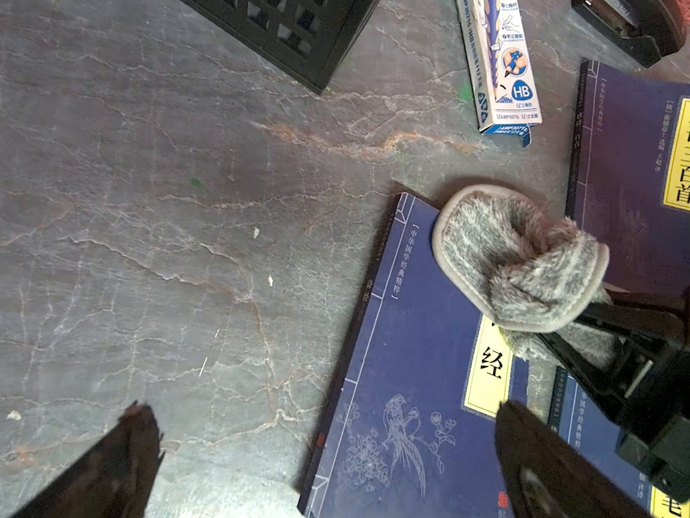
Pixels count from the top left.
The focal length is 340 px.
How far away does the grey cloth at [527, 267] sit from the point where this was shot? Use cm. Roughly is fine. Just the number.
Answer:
21
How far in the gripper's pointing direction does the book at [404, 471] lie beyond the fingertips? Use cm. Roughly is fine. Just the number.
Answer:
6
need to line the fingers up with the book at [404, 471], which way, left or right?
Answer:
right
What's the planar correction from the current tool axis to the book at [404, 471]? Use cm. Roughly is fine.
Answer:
5 right, 13 down
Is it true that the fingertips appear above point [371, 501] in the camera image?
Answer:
yes
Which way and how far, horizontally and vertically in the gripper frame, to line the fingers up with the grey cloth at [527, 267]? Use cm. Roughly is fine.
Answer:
12 right, 3 down
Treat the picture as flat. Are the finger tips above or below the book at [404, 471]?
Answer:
above
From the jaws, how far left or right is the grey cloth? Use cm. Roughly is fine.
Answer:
12 right
